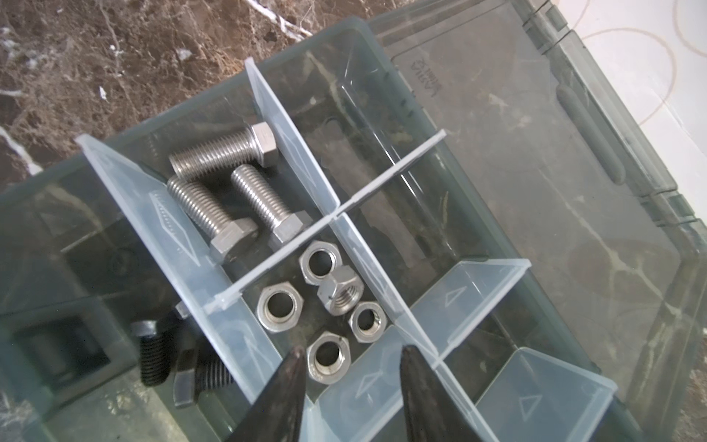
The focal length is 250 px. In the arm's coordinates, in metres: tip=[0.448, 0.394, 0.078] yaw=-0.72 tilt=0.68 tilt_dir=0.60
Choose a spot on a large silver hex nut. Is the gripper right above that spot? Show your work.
Large silver hex nut: pixel (281, 302)
Going straight down, the gripper lands at: (332, 328)
Gap right in the image ≈ -0.030 m
Gap up in the image ≈ 0.014 m
Image right, in the arm's axes = (cos(yaw), sin(yaw)) = (cos(-0.72), sin(-0.72)) = (0.752, -0.659)
Image up, in the arm's axes = (-sin(yaw), cos(yaw)) = (0.659, 0.752)
Move = gap right * image right + gap up * image up = -0.030 * (0.752, -0.659) + 0.014 * (0.659, 0.752) = (-0.013, 0.030) m
New position = tip + move = (0.448, 0.394) + (-0.013, 0.030) = (0.435, 0.424) m
Distance to move = sqrt((-0.013)^2 + 0.030^2) = 0.033 m
Lined up (within 0.02 m)? 0.033 >= 0.02, so no
